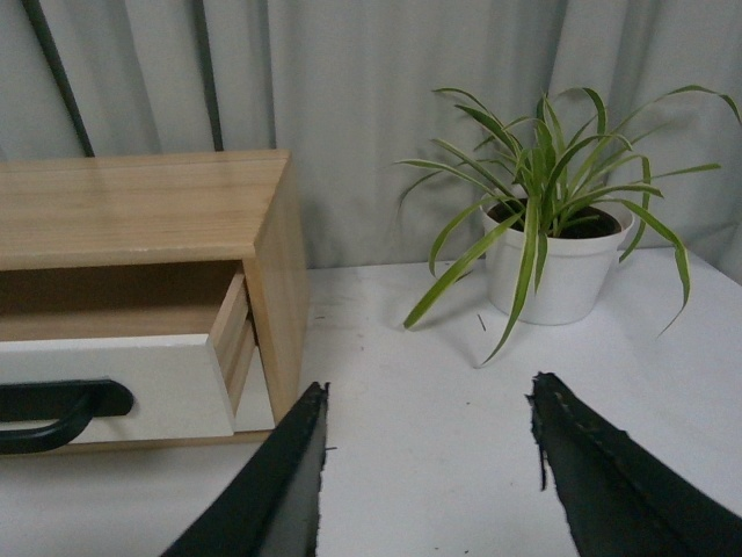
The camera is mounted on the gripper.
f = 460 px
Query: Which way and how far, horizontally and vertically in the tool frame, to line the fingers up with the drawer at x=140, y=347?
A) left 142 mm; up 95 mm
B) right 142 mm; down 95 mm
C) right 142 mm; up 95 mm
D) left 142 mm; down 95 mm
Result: D
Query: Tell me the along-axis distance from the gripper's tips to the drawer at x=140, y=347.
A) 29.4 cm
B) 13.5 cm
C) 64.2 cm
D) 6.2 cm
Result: B
